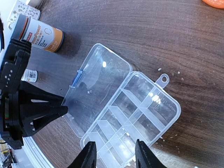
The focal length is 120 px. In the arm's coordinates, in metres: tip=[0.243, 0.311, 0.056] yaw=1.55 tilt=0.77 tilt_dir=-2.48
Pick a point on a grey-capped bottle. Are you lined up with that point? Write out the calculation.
Grey-capped bottle: pixel (38, 34)
Going straight down, the gripper lands at: (133, 135)
Offset right in the picture ≈ -0.146 m
Offset up in the picture ≈ 0.157 m
Picture right, in the arm's axes = (cos(yaw), sin(yaw)) = (cos(1.55), sin(1.55)) = (0.021, 1.000)
Picture up, in the arm's axes = (-sin(yaw), cos(yaw)) = (-1.000, 0.021)
Move = offset right × picture right + offset up × picture up = -0.146 × (0.021, 1.000) + 0.157 × (-1.000, 0.021) = (-0.160, -0.143) m
New position = tip + move = (0.243, 0.311) + (-0.160, -0.143) = (0.083, 0.168) m
Distance to move = √((-0.160)² + (-0.143)²) = 0.215 m
Lined up (within 0.02 m)? 0.215 ≥ 0.02, so no
